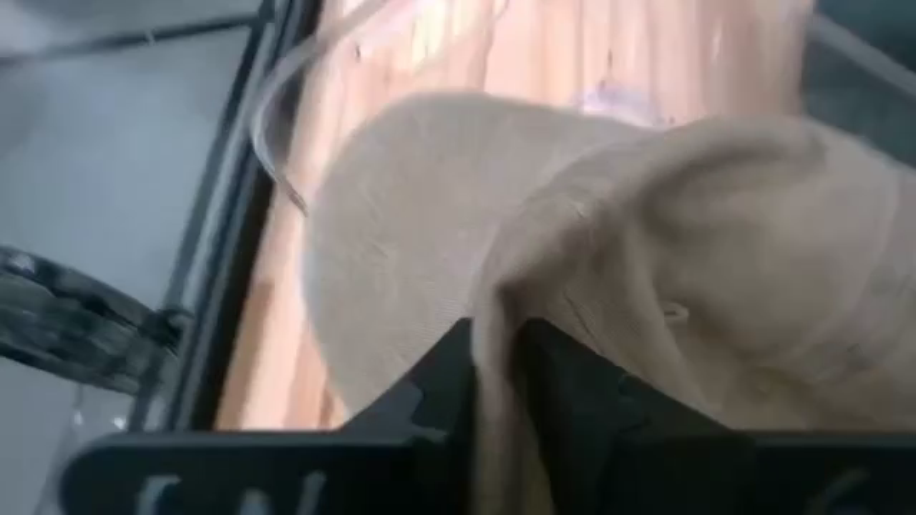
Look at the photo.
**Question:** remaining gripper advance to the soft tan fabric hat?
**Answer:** 0.020m

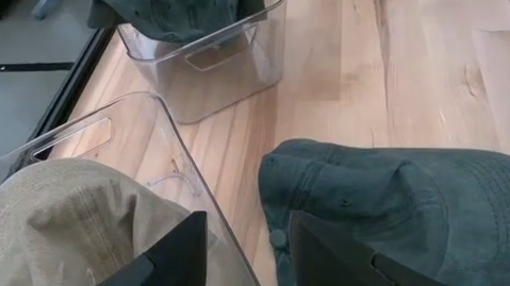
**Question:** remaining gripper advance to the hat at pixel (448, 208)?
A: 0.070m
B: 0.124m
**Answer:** B

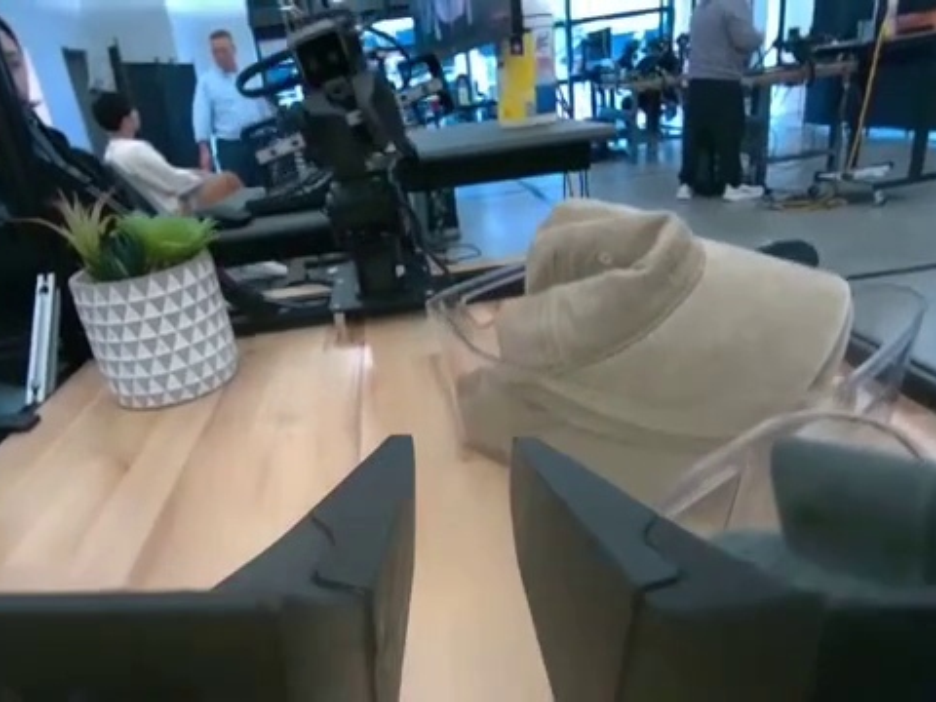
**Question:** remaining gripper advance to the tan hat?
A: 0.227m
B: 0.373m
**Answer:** A

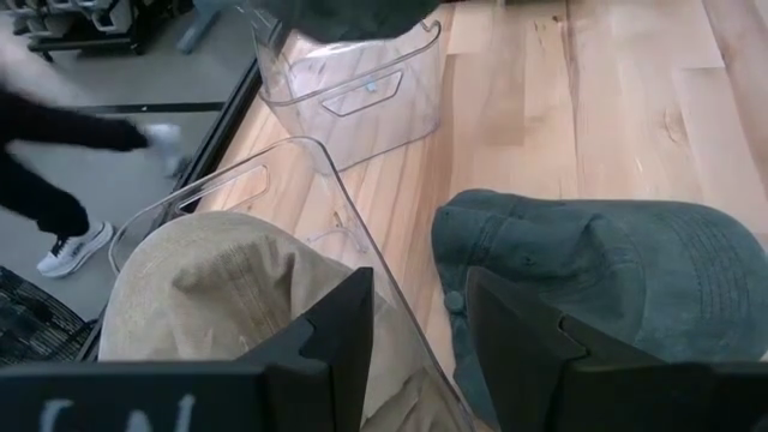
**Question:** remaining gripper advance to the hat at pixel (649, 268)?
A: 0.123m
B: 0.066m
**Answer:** A

